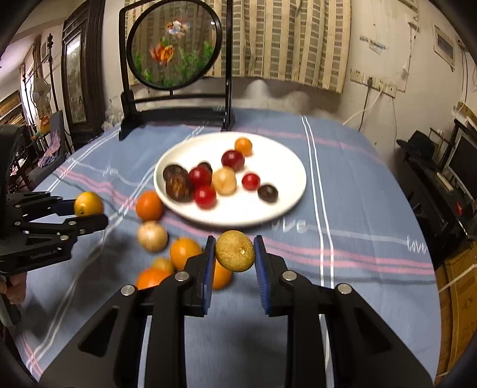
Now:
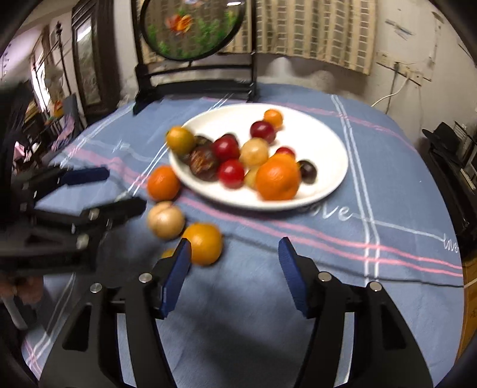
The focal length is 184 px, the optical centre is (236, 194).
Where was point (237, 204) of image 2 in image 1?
[210, 222]
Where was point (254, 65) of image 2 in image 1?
[228, 96]
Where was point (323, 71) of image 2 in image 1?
[298, 91]
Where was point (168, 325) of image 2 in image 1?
hidden
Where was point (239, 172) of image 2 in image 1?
[211, 196]
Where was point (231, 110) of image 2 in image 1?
[206, 139]
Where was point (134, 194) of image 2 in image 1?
[124, 214]
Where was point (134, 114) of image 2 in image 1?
[120, 139]
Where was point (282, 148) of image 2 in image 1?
[248, 175]
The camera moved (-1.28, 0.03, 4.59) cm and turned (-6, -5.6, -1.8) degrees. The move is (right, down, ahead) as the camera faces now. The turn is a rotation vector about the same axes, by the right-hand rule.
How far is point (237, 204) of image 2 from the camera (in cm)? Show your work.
Match in image 1: (210, 222)
Lens distortion: small
Corrected for the turn = (210, 222) rotated by (6, 5.6, 1.8) degrees = (228, 202)
Parallax in x = 228 - 237 = -9 px, too small to triangulate
Depth by eye ≈ 16.9 cm
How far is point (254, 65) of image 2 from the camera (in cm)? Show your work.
Match in image 1: (228, 96)
Lens distortion: too large to triangulate
Depth by eye ≈ 35.5 cm
